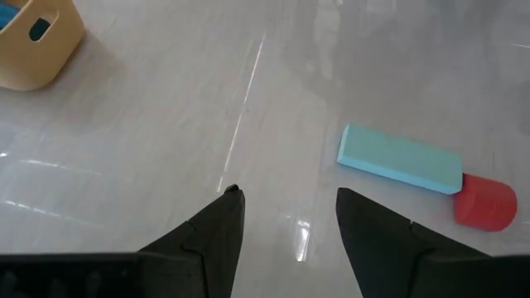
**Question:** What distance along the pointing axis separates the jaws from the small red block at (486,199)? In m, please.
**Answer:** about 0.068 meters

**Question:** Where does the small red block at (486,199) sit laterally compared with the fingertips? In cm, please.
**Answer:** 14.4 centimeters right

